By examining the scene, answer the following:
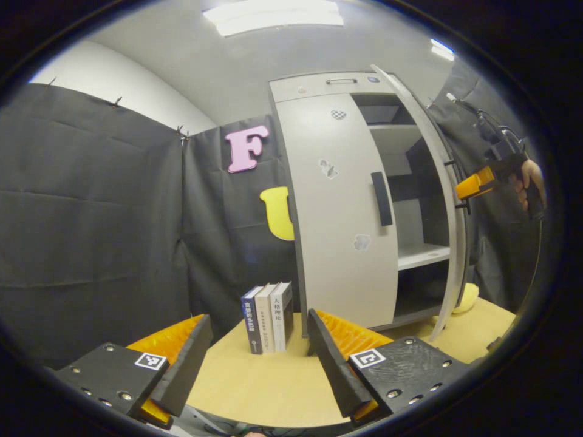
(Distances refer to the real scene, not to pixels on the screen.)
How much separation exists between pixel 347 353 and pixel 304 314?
0.478m

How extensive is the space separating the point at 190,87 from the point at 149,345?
3028 millimetres

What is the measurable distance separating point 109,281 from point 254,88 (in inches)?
115.97

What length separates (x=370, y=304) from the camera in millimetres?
460

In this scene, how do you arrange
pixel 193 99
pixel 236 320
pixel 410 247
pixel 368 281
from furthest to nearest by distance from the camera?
pixel 193 99 → pixel 236 320 → pixel 410 247 → pixel 368 281

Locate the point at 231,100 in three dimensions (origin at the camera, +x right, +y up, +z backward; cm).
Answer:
(-81.2, 205.8, -234.5)

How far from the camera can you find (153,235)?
851 mm

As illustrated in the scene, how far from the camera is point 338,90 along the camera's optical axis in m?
0.507

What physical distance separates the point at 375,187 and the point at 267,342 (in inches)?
26.51

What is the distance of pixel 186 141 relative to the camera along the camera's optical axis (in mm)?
1199

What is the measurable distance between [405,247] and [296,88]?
83.4 cm

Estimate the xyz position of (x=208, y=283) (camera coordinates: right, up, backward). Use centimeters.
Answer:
(-51.3, -47.2, -108.8)

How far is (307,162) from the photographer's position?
515 millimetres

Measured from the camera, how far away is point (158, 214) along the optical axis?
91.5 centimetres

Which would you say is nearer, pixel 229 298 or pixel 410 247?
pixel 410 247

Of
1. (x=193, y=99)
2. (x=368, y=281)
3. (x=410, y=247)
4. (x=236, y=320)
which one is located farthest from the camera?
(x=193, y=99)

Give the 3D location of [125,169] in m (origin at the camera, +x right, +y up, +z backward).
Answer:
(-0.826, 0.296, -0.689)

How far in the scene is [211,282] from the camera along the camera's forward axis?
3.570 feet

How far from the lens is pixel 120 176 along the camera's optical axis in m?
0.657

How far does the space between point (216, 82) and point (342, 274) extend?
2.854 meters

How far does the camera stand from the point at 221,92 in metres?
2.107

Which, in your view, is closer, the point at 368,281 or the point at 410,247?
the point at 368,281

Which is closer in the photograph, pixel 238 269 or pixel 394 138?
pixel 394 138
